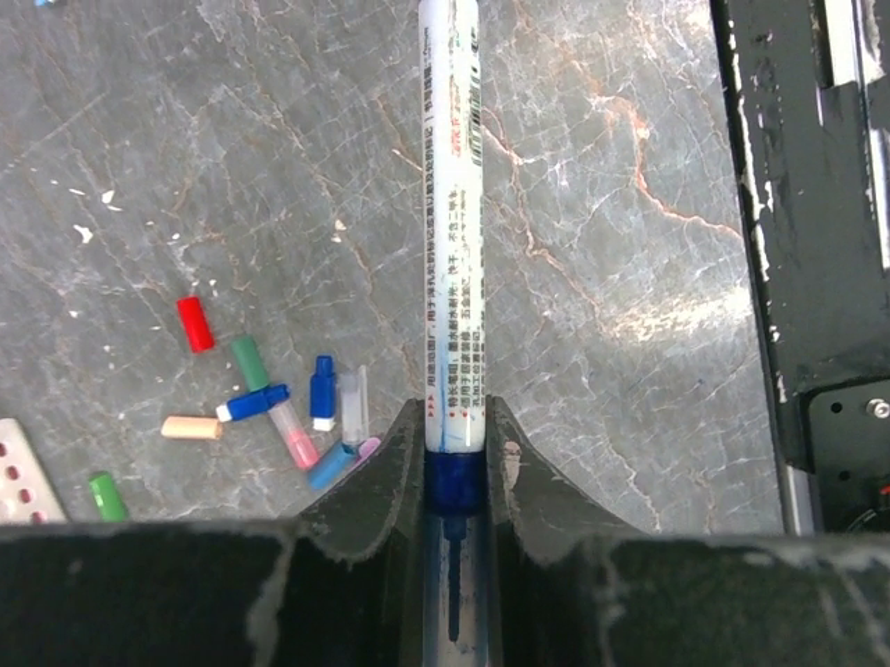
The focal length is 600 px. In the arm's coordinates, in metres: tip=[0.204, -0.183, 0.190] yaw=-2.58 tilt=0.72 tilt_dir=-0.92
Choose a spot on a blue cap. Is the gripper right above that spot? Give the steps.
Blue cap: pixel (340, 457)
Spot straight below the gripper: (487, 312)
Error right in the picture ≈ -0.082 m
Error up in the picture ≈ -0.080 m
Picture right, in the arm's axes = (cos(yaw), sin(yaw)) = (cos(-2.58), sin(-2.58)) = (-0.846, -0.533)
Picture up, in the arm's axes = (-sin(yaw), cos(yaw)) = (0.533, -0.846)
Move = error right × picture right + error up × picture up = -0.082 × (-0.846, -0.533) + (-0.080) × (0.533, -0.846) = (0.027, 0.111) m
Goal = tip + move = (0.204, -0.183) + (0.027, 0.111) = (0.231, -0.072) m
Distance to move = √(0.027² + 0.111²) = 0.114 m
Lined up (within 0.02 m)? 0.114 ≥ 0.02, so no
